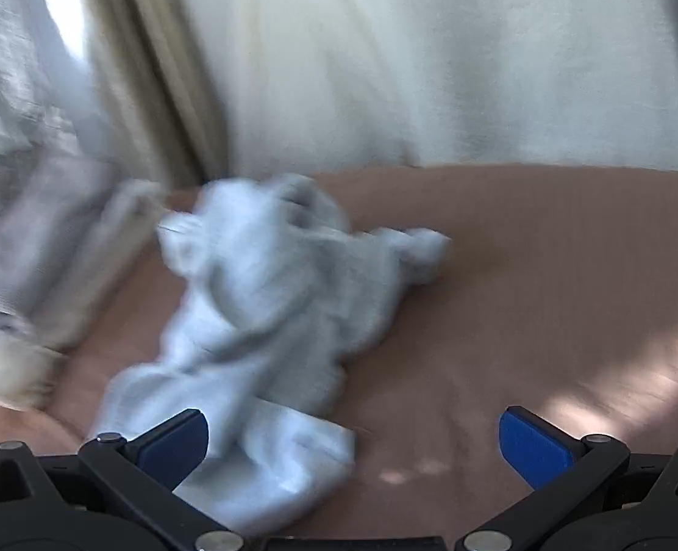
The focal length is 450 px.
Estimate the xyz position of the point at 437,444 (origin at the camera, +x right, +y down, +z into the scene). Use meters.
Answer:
(0.064, 0.109, 0.272)

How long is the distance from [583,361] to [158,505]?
1.007 ft

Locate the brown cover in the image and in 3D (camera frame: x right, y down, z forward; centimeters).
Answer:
(632, 276), at (25.4, -0.3, 33.1)

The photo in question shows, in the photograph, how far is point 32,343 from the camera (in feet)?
1.28

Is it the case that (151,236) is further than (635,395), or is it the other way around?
(151,236)

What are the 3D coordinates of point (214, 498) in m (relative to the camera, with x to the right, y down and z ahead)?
(-0.081, 0.141, 0.255)

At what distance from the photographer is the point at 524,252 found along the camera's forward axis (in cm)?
39.8

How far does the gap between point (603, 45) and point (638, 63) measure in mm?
59

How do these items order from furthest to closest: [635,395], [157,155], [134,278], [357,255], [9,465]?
[157,155] → [134,278] → [357,255] → [635,395] → [9,465]

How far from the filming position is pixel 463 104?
602 millimetres

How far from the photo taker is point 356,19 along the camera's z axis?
1.965 feet

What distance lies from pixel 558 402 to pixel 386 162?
50.7 cm

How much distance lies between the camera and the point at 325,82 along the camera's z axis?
669 millimetres

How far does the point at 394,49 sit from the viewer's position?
59.5 cm

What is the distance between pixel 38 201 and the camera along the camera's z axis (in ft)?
1.61

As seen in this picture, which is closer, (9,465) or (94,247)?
(9,465)

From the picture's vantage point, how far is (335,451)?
274mm

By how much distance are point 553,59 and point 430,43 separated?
0.18 meters
